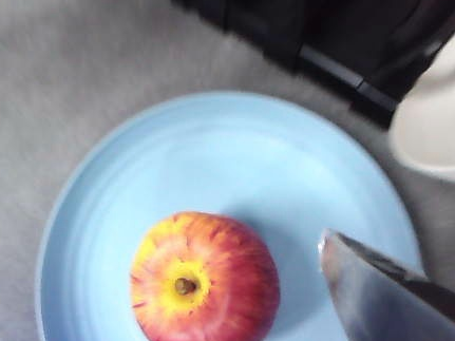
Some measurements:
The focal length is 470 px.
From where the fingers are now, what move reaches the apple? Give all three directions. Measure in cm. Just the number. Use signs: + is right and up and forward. (1.9, -5.4, 5.1)
